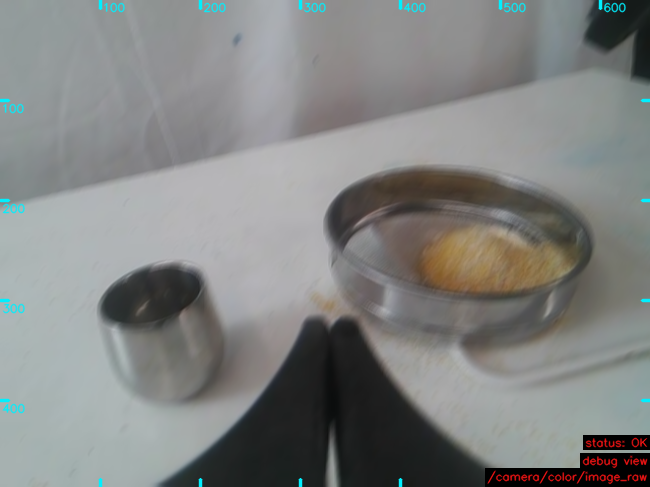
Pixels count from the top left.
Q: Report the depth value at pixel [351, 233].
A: Maybe 18.4 inches.
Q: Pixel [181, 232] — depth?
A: It's roughly 21.5 inches from the lens.
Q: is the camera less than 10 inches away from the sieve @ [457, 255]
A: no
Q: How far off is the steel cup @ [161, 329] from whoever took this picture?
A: 12.1 inches from the camera.
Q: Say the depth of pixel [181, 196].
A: The depth is 24.7 inches.
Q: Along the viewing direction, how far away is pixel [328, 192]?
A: Looks like 23.5 inches.
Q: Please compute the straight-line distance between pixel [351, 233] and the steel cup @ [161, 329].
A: Around 8.4 inches, point to point.
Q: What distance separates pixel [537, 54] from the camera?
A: Looks like 35.7 inches.
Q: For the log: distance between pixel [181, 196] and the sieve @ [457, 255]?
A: About 13.8 inches apart.
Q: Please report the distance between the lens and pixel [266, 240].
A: It's 20.1 inches away.
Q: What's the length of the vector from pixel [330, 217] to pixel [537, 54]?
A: About 26.8 inches apart.
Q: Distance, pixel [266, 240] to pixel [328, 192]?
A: roughly 4.7 inches
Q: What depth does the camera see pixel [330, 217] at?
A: Somewhere near 16.7 inches.
